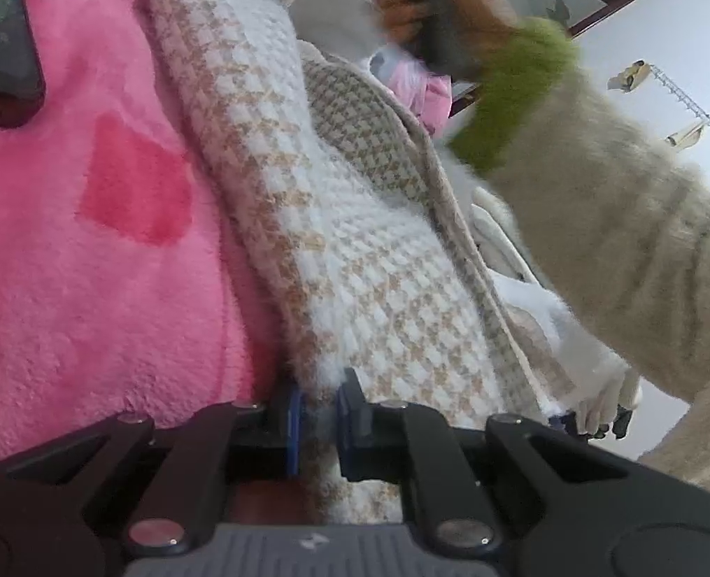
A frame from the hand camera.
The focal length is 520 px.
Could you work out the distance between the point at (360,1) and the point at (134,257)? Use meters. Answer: They're about 0.579 meters apart.
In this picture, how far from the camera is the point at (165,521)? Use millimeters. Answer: 62 millimeters or so.
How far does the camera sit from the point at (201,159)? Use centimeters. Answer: Approximately 15.9 centimeters.
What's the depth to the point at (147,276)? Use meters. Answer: The depth is 0.111 meters.
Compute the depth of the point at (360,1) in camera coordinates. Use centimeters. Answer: About 57.3 centimeters.
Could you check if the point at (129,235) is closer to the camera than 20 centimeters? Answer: Yep
